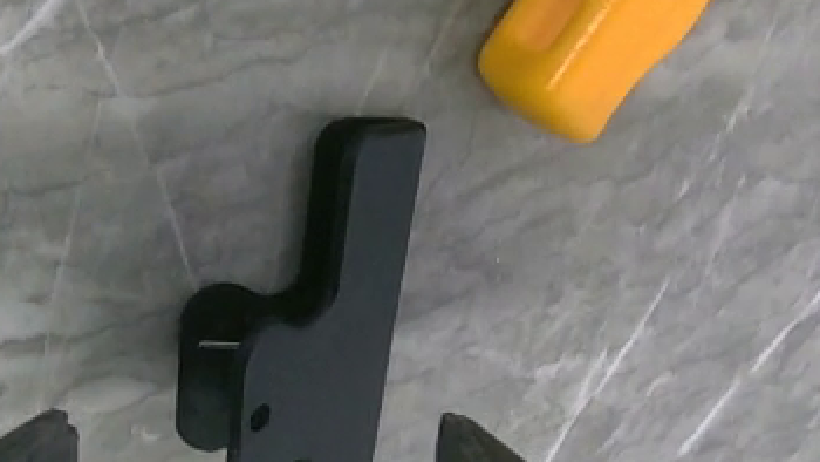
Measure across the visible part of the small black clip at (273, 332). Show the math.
Real span ≈ 4.2 cm
Endpoints: (182, 318), (388, 351)
Apparent span = sqrt((388 - 182)^2 + (351 - 318)^2) = 209 px
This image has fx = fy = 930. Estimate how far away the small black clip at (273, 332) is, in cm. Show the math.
Depth = focal length * real span / apparent span = 930 * 4.2 / 209 = 18.7 cm
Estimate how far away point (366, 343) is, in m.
0.183
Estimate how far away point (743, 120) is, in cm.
20.5
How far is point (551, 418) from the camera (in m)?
0.226
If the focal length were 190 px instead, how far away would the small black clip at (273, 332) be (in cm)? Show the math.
Depth = focal length * real span / apparent span = 190 * 4.2 / 209 = 3.8 cm
